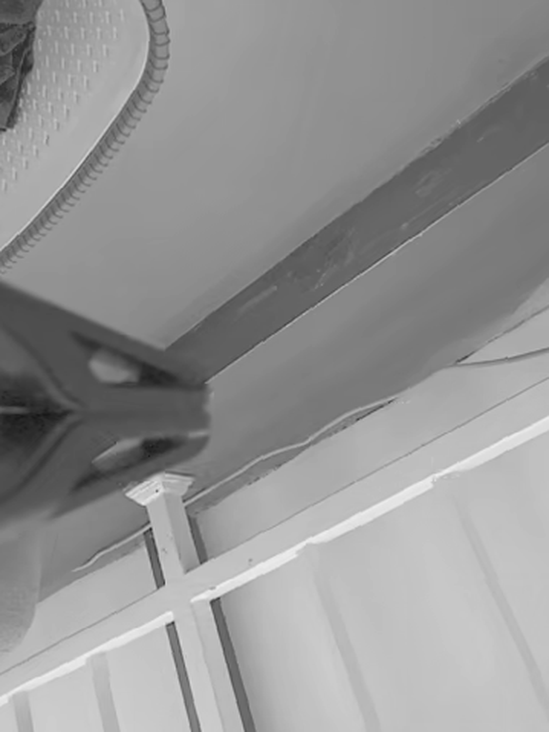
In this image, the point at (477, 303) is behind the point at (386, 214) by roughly 14.3 cm.
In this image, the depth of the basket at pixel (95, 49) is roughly 45.9 cm.
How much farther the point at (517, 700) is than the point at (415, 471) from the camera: 12.6 cm.
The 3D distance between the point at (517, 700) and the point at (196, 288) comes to 66.3 cm.
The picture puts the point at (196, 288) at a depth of 83.5 cm.
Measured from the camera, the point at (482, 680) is 99.2 cm away.
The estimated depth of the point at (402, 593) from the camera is 108.3 cm.
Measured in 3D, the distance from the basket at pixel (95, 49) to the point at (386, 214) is 39.1 cm.
